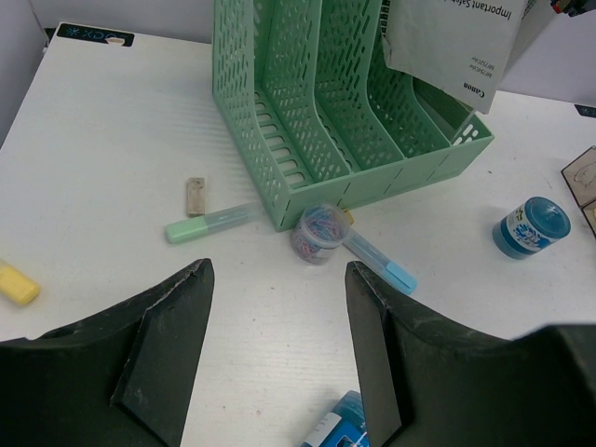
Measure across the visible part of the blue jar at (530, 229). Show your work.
Actual span ≈ 6.1 cm
Opposite edges: (517, 209), (543, 248)
Span in the image = √((543 − 517)² + (248 − 209)²) = 47 px
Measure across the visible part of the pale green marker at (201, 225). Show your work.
Actual span ≈ 12.7 cm
Opposite edges: (166, 236), (262, 208)
Span in the image = √((262 − 166)² + (236 − 208)²) = 100 px
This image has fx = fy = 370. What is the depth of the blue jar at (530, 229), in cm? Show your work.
Distance from the camera = focal length × actual span / span in the image = 370 × 6.1 / 47 = 48.0 cm
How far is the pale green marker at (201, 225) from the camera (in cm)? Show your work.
Distance from the camera = focal length × actual span / span in the image = 370 × 12.7 / 100 = 47.0 cm
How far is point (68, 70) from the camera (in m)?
0.531
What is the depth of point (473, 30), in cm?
37.0
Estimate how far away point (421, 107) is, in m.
0.539
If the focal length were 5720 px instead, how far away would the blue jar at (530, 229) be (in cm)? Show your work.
Distance from the camera = focal length × actual span / span in the image = 5720 × 6.1 / 47 = 742.4 cm
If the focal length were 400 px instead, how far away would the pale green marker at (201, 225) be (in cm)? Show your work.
Distance from the camera = focal length × actual span / span in the image = 400 × 12.7 / 100 = 50.8 cm
